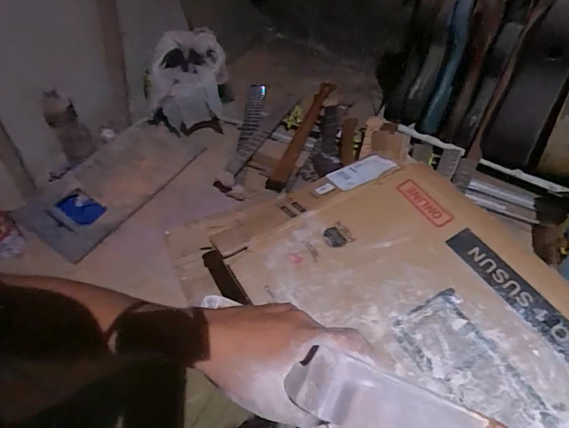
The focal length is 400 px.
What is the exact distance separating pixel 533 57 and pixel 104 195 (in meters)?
1.453

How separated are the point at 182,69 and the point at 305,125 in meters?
0.488

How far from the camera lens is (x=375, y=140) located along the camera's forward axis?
0.983 m

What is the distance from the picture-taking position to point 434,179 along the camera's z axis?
0.897 metres

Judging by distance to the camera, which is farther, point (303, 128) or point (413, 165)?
point (303, 128)

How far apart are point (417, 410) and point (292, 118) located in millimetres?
1322

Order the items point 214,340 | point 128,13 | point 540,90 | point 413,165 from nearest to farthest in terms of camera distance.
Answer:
point 214,340 < point 413,165 < point 540,90 < point 128,13

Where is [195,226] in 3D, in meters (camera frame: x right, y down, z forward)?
(-0.288, 0.042, 1.293)

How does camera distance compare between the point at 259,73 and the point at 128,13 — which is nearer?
the point at 128,13

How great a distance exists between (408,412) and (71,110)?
1343 mm

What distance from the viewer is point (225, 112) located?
4.984 ft

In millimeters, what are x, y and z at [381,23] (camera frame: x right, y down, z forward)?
(393, -770, 1612)

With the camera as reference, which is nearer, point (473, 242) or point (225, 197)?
point (473, 242)

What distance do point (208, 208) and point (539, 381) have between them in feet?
3.330

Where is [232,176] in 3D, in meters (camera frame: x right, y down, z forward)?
(-0.183, -0.133, 1.397)

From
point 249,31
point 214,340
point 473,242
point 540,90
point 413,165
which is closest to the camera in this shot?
point 214,340

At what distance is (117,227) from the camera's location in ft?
4.246

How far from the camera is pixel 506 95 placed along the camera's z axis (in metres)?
1.332

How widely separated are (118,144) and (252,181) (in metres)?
0.498

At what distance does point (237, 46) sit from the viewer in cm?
178.2

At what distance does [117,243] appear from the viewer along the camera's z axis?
1273mm

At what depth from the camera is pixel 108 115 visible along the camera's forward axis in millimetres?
1487

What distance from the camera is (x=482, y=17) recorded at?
1.290 metres
